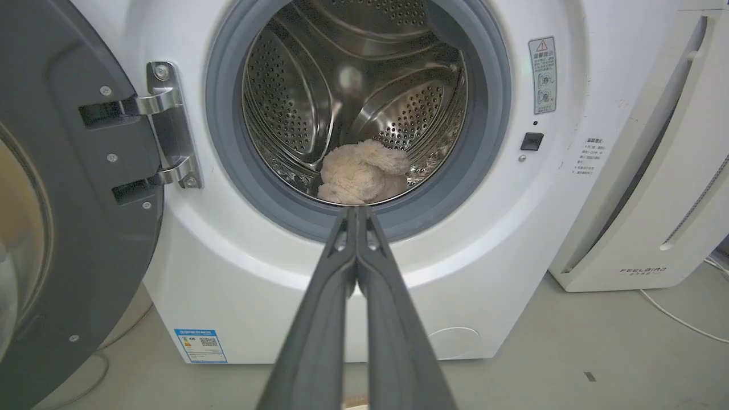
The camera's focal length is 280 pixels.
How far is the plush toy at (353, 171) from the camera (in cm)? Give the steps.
True size ≈ 15.4 cm
Edges: (320, 171), (407, 171)
Size in pixels = 407 - 320 = 87 px
Depth = focal length · true size / size in pixels = 280 · 15.4 / 87 = 49.6 cm
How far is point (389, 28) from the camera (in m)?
0.606
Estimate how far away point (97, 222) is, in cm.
25.1
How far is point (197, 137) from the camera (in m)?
0.316
